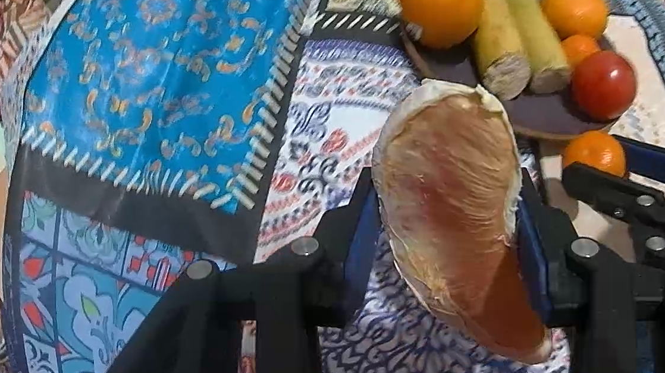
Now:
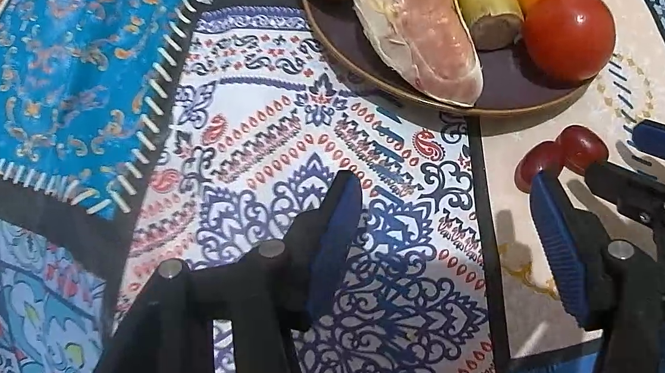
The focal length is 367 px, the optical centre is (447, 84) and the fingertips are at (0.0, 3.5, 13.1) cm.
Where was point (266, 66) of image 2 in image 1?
[376, 95]
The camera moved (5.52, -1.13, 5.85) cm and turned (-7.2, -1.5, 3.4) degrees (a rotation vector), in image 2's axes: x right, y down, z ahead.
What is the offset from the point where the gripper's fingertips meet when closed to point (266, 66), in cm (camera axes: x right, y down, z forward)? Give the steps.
Same point in image 1: (376, 95)
Lens distortion: too large to triangulate
Depth ~ 17.7 cm
Right of the camera ~ -9.6 cm
Down from the camera ~ -0.9 cm
From the fingertips = (right, down, depth) - fingertips = (-9.6, -0.9, 17.7) - (0.0, 3.5, 13.1) = (-9.6, -4.4, 4.6) cm
Between the fingers? no
